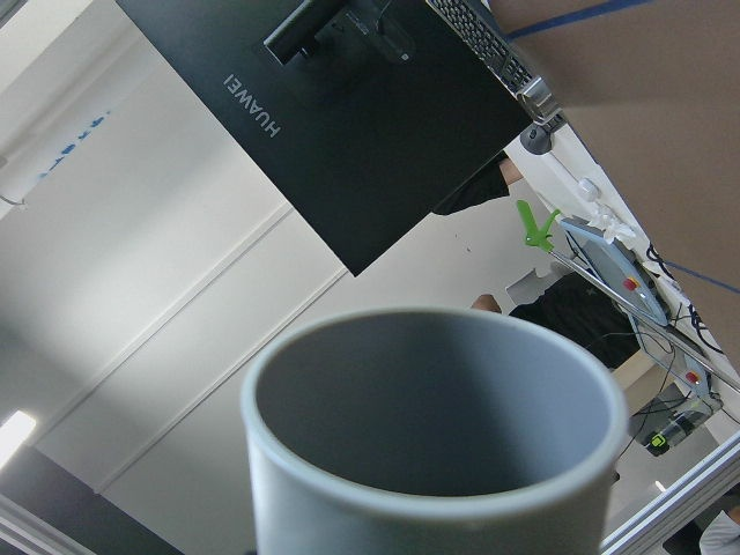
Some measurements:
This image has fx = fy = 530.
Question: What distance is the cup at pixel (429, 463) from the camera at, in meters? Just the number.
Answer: 0.15

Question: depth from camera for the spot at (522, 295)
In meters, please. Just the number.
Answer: 2.08

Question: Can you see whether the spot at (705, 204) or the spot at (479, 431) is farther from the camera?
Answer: spot at (705, 204)

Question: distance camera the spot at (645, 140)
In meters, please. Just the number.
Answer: 0.58

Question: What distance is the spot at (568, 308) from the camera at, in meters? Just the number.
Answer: 1.88

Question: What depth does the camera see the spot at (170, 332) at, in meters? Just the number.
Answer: 2.72

